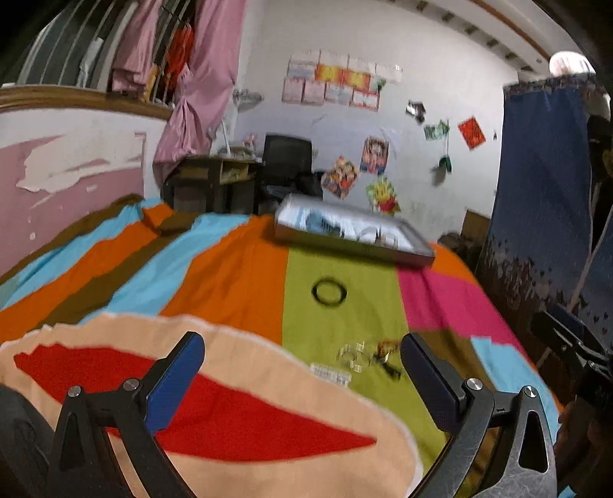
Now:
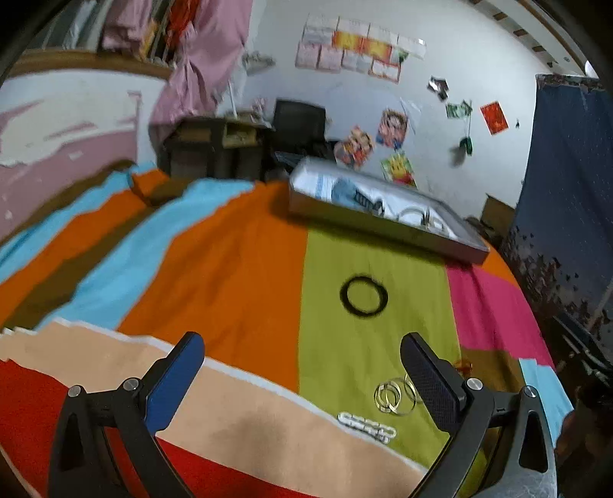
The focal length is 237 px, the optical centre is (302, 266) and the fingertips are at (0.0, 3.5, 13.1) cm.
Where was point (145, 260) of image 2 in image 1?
[170, 275]
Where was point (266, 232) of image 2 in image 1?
[259, 251]
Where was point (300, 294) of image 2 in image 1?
[283, 292]
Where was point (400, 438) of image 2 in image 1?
[357, 384]
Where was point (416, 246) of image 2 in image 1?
[370, 256]
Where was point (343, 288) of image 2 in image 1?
[313, 287]
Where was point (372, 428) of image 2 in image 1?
[334, 372]
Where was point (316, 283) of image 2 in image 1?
[294, 285]
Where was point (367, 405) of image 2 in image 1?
[331, 362]
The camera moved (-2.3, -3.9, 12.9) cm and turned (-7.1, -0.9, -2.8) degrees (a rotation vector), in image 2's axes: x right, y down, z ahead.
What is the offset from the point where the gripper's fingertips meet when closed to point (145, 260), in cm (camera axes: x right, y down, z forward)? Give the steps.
In image 1: (170, 275)
Lens distortion: too large to triangulate
Depth ≈ 27.5 cm
Right of the camera ≈ -21.8 cm
Down from the camera ≈ -0.9 cm
Offset = (right, down, depth) − fingertips = (-21.8, -0.9, 27.5) − (0.0, 3.5, 13.1) = (-21.8, -4.4, 14.4) cm
Between the fingers? no
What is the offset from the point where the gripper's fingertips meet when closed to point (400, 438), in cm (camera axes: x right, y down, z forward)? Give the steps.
In image 1: (357, 384)
Lens distortion: too large to triangulate
Depth ≈ 16.6 cm
Right of the camera ≈ 9.3 cm
Down from the camera ≈ 16.4 cm
Offset = (right, down, depth) − fingertips = (9.3, 16.4, 16.6) − (0.0, 3.5, 13.1) = (9.3, 12.9, 3.5) cm
Between the fingers? no
